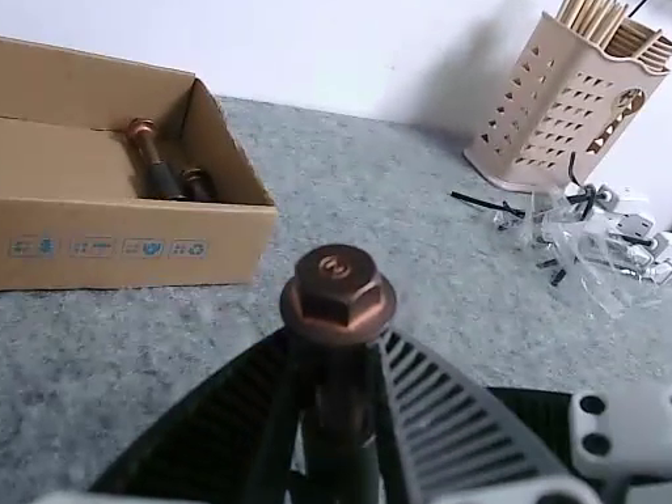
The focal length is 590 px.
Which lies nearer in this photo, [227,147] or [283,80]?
[227,147]

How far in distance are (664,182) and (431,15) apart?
64.7 cm

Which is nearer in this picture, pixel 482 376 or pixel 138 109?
pixel 482 376

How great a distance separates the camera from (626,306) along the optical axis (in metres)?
0.496

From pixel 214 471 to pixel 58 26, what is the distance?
16.77 inches

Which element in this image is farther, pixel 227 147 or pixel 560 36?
pixel 560 36

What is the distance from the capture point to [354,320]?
0.362ft

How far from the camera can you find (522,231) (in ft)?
1.708

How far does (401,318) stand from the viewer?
0.359 meters

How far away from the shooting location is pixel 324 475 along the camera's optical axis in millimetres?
138

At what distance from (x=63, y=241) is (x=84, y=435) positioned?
0.084 meters

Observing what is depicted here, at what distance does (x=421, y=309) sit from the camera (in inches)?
14.78

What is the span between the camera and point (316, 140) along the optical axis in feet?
1.690

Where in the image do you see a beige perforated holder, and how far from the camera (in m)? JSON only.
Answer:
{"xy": [580, 101], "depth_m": 0.591}

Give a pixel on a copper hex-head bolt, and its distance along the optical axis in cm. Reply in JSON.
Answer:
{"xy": [338, 304], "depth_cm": 10.6}

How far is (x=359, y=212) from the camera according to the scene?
44.5 centimetres

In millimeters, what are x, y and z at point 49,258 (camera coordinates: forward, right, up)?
(265, -126, -3)

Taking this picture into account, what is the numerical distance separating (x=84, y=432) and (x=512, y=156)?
50.2 centimetres

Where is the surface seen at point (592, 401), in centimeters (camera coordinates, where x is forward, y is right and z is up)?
(13.5, 5.9, -3.4)
